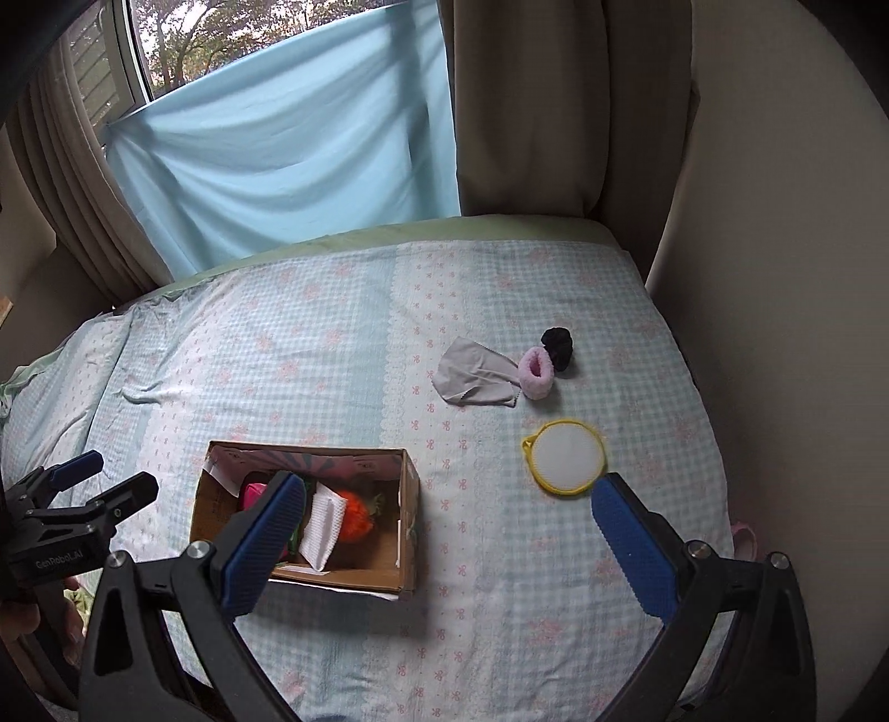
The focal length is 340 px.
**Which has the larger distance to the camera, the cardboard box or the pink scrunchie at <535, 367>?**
the pink scrunchie

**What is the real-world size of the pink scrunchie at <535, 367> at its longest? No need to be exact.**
0.08 metres

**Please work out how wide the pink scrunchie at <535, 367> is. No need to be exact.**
0.05 metres

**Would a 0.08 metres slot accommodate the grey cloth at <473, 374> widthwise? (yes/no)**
no

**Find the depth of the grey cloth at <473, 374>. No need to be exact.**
0.55 metres

